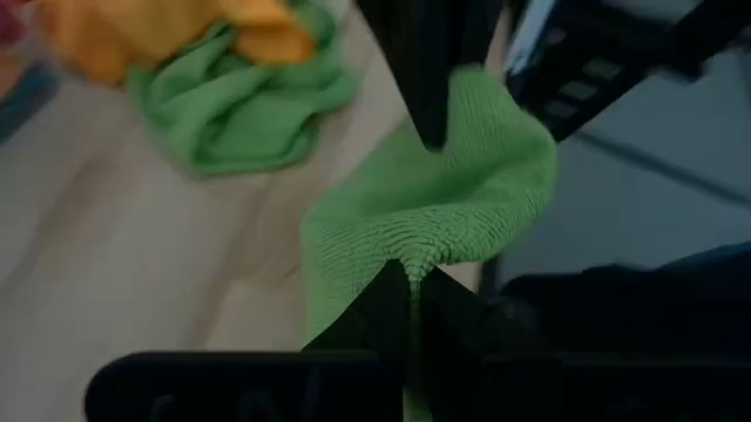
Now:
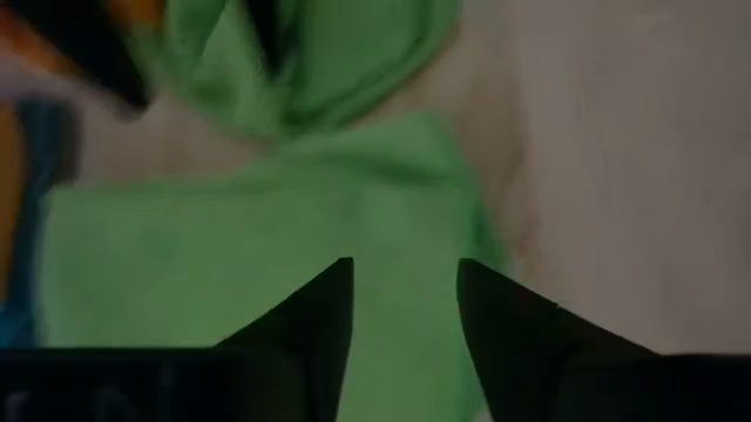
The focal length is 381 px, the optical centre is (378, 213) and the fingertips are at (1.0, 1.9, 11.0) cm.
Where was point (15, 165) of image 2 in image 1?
[13, 85]
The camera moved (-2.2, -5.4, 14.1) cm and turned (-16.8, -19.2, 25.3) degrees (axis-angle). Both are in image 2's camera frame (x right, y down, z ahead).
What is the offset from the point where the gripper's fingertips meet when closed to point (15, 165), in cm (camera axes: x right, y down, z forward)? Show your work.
In image 1: (13, 85)
Lens distortion: small
Without the rotation = (13, 85) rotated by (16.8, 19.2, -25.3) degrees = (149, 122)
Disparity in x = 149 - 15 = 134 px
Pixels from centre = 149 - 378 = -229 px
Depth = (focal length * move right - pixels from centre * move ahead) / disparity = (381 * (-2.2) - (-229) * 14.1) / 134 = (-838.2 - (-3228.9)) / 134 = 2390.7 / 134 = 17.8 cm
Right of the camera ≈ -17.2 cm
Down from the camera ≈ -2.3 cm
Offset = (right, down, depth) - fingertips = (-17.2, -2.3, 17.8) - (1.0, 1.9, 11.0) = (-18.2, -4.2, 6.8) cm
Between the fingers? no
